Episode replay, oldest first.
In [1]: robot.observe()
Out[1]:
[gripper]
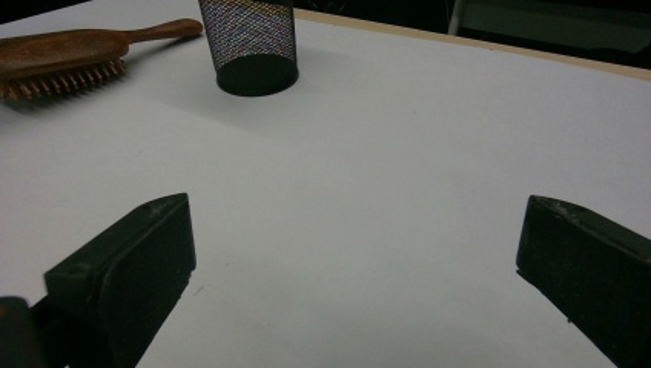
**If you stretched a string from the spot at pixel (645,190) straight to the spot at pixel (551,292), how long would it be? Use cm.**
21.9 centimetres

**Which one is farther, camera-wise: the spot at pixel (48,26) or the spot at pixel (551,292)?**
the spot at pixel (48,26)

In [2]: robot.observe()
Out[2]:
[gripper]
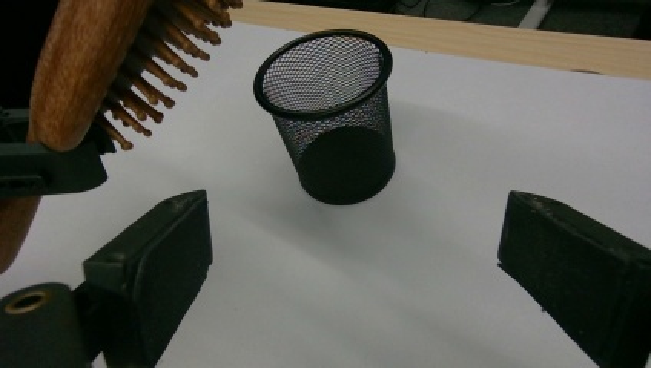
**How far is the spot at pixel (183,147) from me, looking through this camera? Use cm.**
35.0 centimetres

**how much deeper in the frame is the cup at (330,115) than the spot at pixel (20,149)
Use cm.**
6.1 centimetres

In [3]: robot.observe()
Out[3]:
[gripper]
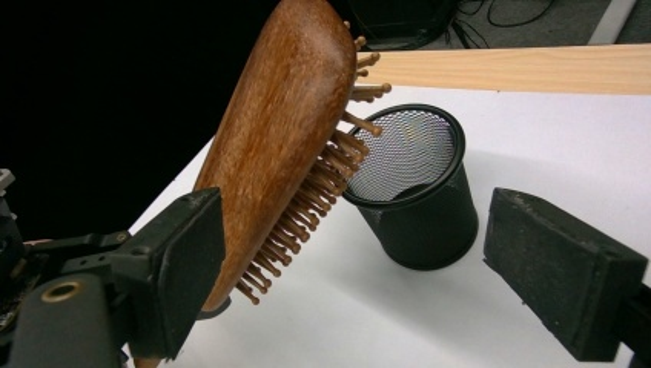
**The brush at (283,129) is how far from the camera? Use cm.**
10.0 centimetres

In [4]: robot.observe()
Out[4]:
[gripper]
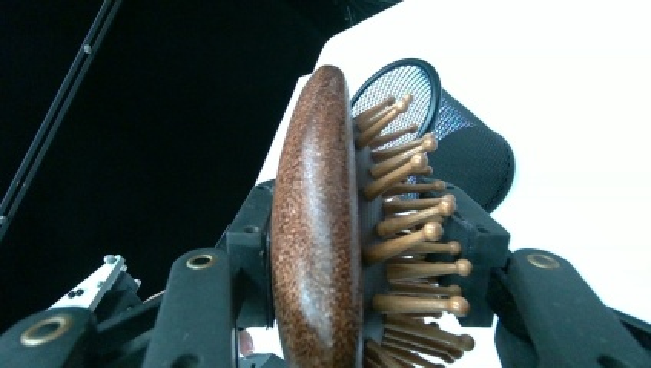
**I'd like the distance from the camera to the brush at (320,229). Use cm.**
6.2 centimetres

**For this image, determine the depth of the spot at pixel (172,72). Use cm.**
117.9 centimetres

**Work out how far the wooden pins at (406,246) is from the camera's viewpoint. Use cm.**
7.6 centimetres

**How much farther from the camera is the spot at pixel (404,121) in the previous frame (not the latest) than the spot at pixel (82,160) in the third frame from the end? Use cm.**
10.9 centimetres

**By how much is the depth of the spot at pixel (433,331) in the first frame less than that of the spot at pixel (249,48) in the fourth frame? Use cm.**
119.4 centimetres

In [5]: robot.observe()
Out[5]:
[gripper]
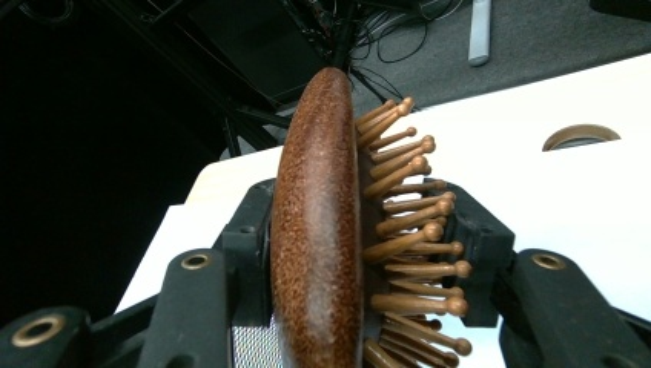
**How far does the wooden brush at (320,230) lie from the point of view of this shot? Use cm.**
6.2 centimetres

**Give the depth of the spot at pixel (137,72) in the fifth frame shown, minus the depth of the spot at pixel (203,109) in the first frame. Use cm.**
101.2 centimetres

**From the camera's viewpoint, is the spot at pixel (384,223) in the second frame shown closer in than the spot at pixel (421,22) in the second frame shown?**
yes

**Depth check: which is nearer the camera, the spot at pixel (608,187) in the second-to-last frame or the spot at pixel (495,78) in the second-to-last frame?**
the spot at pixel (608,187) in the second-to-last frame

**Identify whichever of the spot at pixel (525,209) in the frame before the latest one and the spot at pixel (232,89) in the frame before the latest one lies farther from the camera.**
the spot at pixel (232,89) in the frame before the latest one

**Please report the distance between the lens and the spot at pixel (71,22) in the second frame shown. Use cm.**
9.4 centimetres

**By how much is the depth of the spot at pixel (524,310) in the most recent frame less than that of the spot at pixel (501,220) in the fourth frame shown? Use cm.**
16.7 centimetres

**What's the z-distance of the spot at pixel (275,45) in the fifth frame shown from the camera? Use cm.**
147.3 centimetres

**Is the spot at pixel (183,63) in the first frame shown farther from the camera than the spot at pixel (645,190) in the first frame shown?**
yes

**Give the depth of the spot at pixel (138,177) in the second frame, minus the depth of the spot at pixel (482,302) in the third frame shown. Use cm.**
10.6 centimetres

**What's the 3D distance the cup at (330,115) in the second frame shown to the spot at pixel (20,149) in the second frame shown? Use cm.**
13.8 centimetres

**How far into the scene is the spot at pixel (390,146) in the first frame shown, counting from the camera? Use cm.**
25.8 centimetres

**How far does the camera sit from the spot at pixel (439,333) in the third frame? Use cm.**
23.2 centimetres

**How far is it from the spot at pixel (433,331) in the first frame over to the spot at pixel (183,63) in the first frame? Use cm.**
36.1 centimetres

